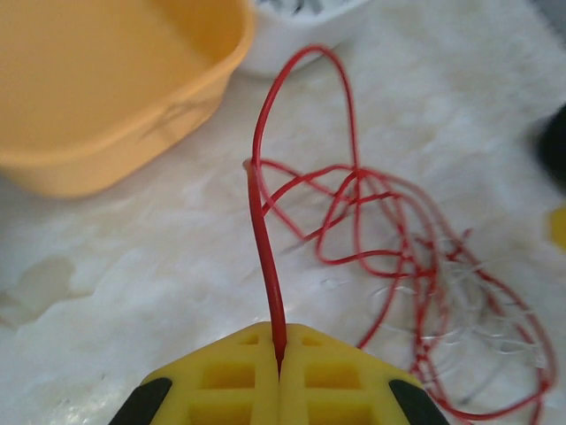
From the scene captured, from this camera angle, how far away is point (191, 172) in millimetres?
218

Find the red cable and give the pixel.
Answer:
(265, 248)

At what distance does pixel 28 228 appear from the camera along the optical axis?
180 mm

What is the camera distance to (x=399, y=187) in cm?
26.3

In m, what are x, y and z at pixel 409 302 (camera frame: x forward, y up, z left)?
(0.229, -0.057, -0.088)

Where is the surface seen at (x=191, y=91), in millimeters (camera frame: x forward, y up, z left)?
(158, 56, 39)

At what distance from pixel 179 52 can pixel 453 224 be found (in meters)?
0.236

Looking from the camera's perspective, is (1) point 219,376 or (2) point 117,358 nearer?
(1) point 219,376

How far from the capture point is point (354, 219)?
24.0 centimetres

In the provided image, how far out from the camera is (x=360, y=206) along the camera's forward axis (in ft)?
0.805

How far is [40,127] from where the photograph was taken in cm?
19.6

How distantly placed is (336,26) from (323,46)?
1.6 cm

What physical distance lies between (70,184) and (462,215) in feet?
0.873

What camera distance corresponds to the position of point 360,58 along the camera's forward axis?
30.4 cm

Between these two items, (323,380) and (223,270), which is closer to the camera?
(323,380)

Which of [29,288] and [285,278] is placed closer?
[29,288]

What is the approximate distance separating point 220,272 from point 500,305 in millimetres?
203

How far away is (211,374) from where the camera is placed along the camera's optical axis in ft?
0.236
